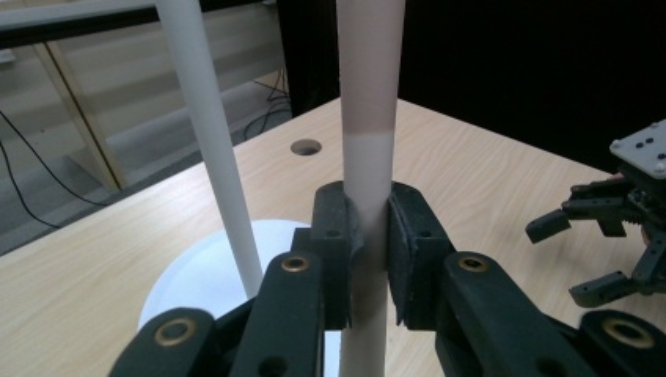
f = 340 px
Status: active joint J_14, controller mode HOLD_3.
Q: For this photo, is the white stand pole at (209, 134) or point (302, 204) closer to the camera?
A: The white stand pole at (209, 134).
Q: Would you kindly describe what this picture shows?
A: A black robotic gripper holds a pale upright pole above a light wood table, with another robotic gripper off to the right.
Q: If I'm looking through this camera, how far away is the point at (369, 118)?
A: ~83 millimeters.
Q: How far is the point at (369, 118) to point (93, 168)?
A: ~1632 millimeters.
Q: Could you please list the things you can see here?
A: I can see two pale poles, a white round base, a light wood tabletop with a hole in it, black gripper fingers, another black gripper at the right, and some dark cables.
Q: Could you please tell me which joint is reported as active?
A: The active joint is J_14.
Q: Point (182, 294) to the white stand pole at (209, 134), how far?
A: ~198 millimeters.
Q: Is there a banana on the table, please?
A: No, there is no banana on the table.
